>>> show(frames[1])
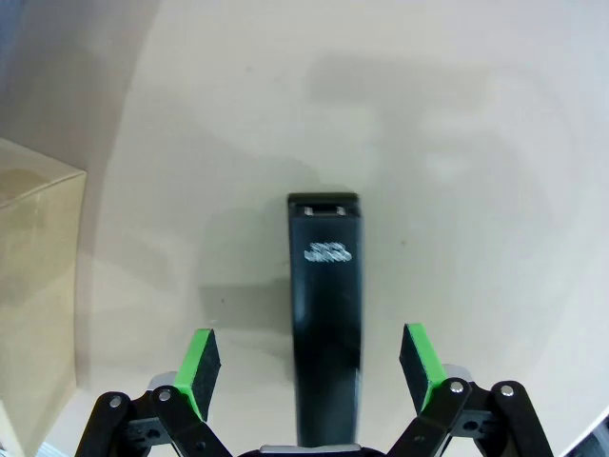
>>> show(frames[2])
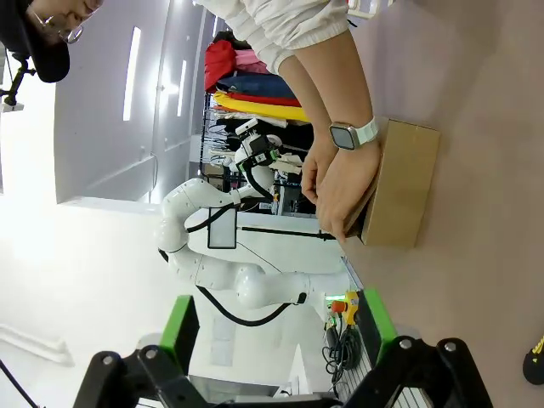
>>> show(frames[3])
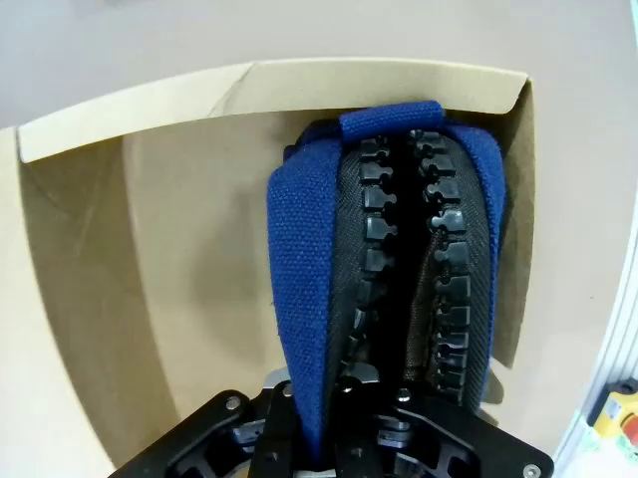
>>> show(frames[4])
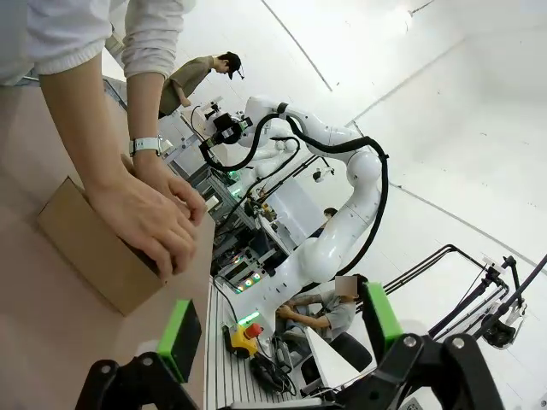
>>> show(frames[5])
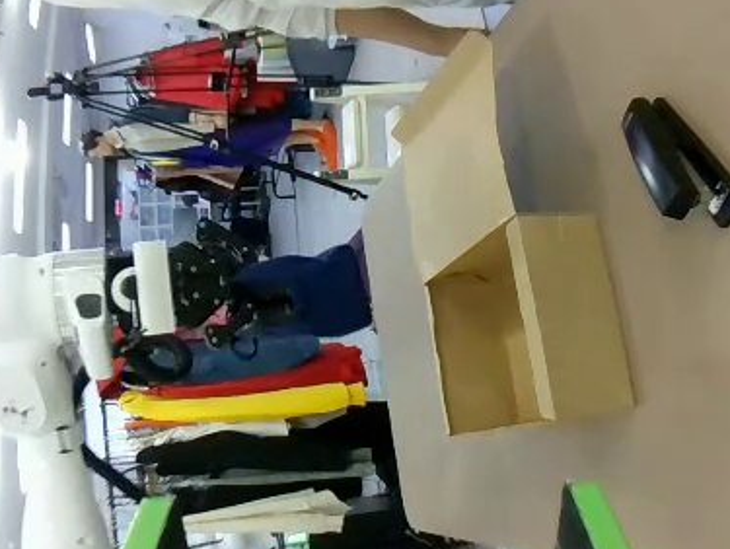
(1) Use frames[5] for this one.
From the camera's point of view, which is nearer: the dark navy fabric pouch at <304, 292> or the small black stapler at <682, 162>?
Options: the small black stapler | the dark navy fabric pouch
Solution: the small black stapler
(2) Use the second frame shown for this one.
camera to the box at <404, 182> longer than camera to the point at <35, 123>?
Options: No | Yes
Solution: No
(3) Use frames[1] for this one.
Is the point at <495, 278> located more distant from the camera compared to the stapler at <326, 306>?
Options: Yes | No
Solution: Yes
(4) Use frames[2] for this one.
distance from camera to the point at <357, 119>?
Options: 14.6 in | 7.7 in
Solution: 14.6 in
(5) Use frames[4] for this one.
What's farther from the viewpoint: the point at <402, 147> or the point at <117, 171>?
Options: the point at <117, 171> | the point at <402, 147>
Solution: the point at <402, 147>
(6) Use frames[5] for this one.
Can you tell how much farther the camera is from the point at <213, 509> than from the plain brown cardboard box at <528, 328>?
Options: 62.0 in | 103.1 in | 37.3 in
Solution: 62.0 in
